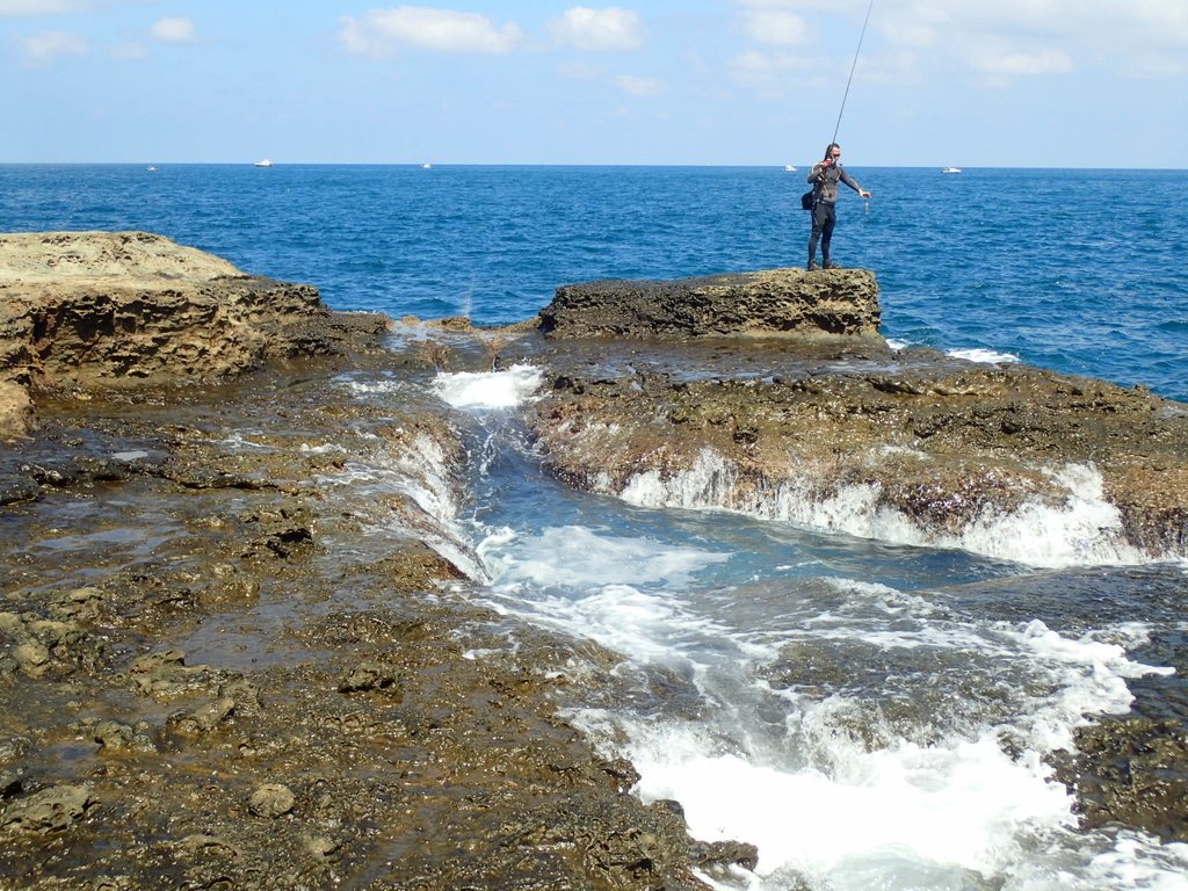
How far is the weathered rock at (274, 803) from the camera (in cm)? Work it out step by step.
Edges: (247, 801), (296, 801)
True size ≈ 24.4 cm
Size in pixels = 296 - 247 = 49 px
Focal length ≈ 1030 px
Distance = focal length × true size / size in pixels = 1030 × 24.4 / 49 = 512.9 cm
